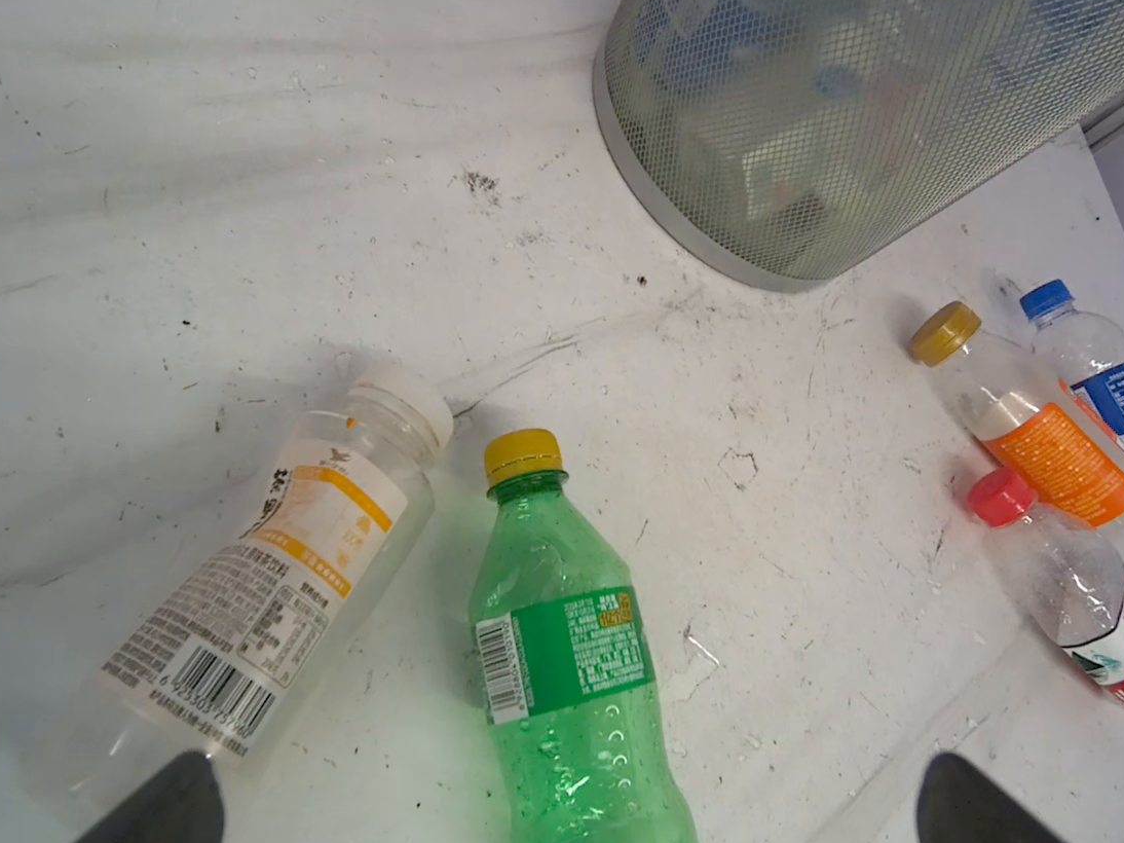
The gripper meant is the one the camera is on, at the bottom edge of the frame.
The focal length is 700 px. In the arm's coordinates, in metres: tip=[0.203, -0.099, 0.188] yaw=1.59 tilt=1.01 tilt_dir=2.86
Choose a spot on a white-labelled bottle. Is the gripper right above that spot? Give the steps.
White-labelled bottle: pixel (207, 682)
Where the gripper would land: (345, 794)
Error right in the image: about -0.049 m
Error up in the image: about 0.025 m
Image right, in the arm's axes = (cos(yaw), sin(yaw)) = (cos(1.59), sin(1.59)) = (-0.019, 1.000)
Image up, in the arm's axes = (-sin(yaw), cos(yaw)) = (-1.000, -0.019)
Move = error right * image right + error up * image up = -0.049 * (-0.019, 1.000) + 0.025 * (-1.000, -0.019) = (-0.024, -0.049) m
Target = tip + move = (0.203, -0.099) + (-0.024, -0.049) = (0.179, -0.148) m
Length of the move = sqrt((-0.024)^2 + (-0.049)^2) = 0.055 m
Lined up (within 0.02 m)? 0.055 >= 0.02, so no
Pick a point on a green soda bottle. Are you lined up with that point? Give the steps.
Green soda bottle: pixel (604, 832)
Where the gripper would land: (345, 794)
Error right in the image: about 0.070 m
Error up in the image: about -0.010 m
Image right, in the arm's axes = (cos(yaw), sin(yaw)) = (cos(1.59), sin(1.59)) = (-0.019, 1.000)
Image up, in the arm's axes = (-sin(yaw), cos(yaw)) = (-1.000, -0.019)
Move = error right * image right + error up * image up = 0.070 * (-0.019, 1.000) + (-0.010) * (-1.000, -0.019) = (0.009, 0.070) m
Target = tip + move = (0.203, -0.099) + (0.009, 0.070) = (0.212, -0.029) m
Length of the move = sqrt(0.009^2 + 0.070^2) = 0.071 m
Lined up (within 0.02 m)? 0.071 >= 0.02, so no
